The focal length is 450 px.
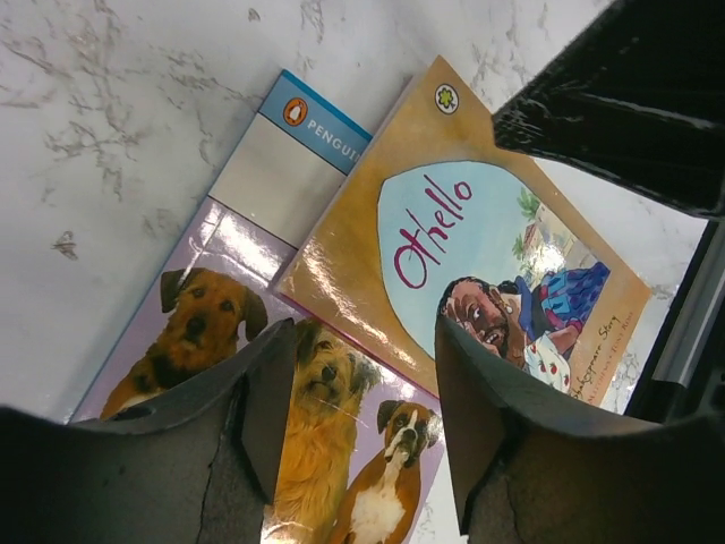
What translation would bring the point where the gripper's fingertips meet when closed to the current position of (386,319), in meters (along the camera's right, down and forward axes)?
(0.009, 0.001, 0.047)

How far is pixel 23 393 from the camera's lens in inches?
5.89

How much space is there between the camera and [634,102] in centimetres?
12.1

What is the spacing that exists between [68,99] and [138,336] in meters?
0.088

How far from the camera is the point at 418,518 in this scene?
21.6cm

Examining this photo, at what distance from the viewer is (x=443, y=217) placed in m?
0.208

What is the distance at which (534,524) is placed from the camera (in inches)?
2.59

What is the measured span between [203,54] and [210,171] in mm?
47

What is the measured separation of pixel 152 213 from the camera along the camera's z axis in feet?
0.551

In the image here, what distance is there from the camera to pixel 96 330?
0.159 meters

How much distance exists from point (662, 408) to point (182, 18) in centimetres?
36.8

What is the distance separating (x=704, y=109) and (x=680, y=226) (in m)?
0.249

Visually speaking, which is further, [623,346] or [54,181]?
[623,346]

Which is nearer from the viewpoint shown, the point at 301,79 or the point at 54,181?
the point at 54,181

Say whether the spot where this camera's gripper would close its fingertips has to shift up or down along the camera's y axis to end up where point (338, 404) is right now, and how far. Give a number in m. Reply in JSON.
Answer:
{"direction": "down", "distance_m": 0.038}

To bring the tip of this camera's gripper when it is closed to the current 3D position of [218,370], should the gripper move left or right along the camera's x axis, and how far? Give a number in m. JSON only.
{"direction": "left", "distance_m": 0.032}

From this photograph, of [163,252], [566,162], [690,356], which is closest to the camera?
[566,162]

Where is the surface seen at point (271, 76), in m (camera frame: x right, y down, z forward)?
(-0.042, -0.084, 0.189)

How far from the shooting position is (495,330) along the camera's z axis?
0.734 ft

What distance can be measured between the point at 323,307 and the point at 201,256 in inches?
2.05

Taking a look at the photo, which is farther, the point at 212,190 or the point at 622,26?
the point at 212,190

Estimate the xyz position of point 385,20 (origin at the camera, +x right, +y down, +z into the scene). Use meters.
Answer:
(0.008, -0.122, 0.213)

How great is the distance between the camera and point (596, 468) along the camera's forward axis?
4.8cm

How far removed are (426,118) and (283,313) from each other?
0.352 ft

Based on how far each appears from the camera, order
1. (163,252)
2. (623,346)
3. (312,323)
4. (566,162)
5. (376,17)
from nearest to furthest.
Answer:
(566,162) < (163,252) < (312,323) < (376,17) < (623,346)

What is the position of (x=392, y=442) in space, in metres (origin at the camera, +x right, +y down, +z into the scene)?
(0.011, 0.077, 0.202)

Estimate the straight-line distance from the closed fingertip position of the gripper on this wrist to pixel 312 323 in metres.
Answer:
0.046
